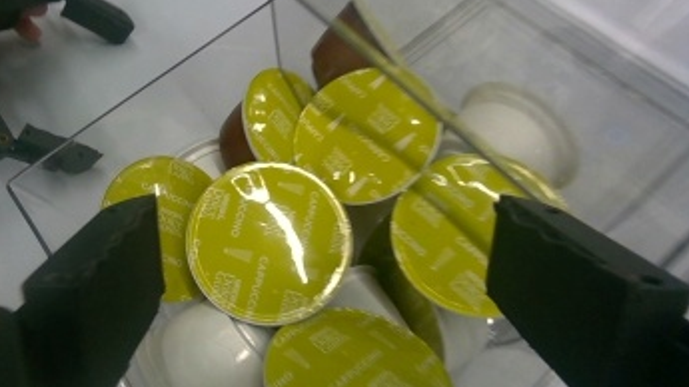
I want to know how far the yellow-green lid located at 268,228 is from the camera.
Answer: 5.5 inches
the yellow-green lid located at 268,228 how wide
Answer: 2.0 inches
